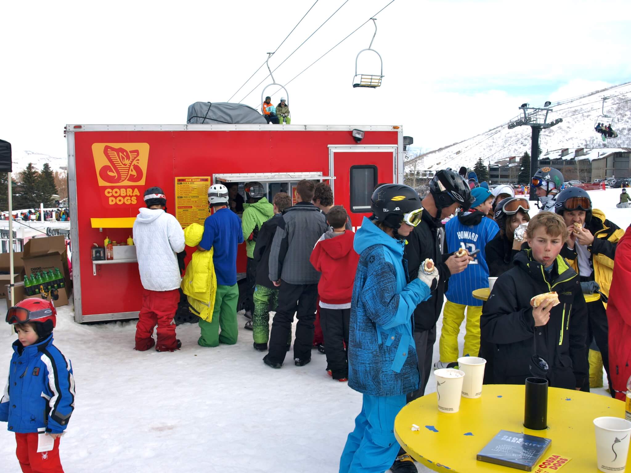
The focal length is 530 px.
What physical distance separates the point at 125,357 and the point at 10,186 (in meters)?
2.49

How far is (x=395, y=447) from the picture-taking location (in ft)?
10.3

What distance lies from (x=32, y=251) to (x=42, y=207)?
20055mm

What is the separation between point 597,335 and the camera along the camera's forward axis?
459cm

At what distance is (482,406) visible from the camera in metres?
2.47

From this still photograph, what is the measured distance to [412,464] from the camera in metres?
3.71

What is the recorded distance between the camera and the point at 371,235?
311 centimetres

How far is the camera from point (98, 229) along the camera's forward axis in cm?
740

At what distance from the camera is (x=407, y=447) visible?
2.06 meters

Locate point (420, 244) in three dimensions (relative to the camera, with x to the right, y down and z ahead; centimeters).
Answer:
(71, 5, 359)

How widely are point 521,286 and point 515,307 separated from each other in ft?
0.41

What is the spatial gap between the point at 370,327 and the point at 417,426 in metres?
0.92

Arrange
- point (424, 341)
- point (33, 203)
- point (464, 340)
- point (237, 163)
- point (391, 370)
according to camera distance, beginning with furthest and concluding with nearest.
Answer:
point (33, 203), point (237, 163), point (464, 340), point (424, 341), point (391, 370)

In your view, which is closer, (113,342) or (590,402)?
(590,402)

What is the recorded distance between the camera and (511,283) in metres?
3.07

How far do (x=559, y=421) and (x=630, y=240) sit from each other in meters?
1.86

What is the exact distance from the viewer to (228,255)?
22.2ft

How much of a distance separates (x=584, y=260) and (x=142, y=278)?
488 cm

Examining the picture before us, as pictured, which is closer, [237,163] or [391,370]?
[391,370]

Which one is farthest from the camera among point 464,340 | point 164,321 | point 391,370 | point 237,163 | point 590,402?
point 237,163

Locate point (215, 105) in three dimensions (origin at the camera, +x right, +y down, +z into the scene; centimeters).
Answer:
(-157, -206, 839)

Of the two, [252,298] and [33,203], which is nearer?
[252,298]

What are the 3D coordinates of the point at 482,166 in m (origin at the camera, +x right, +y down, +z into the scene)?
(20.19, -8.48, 64.56)
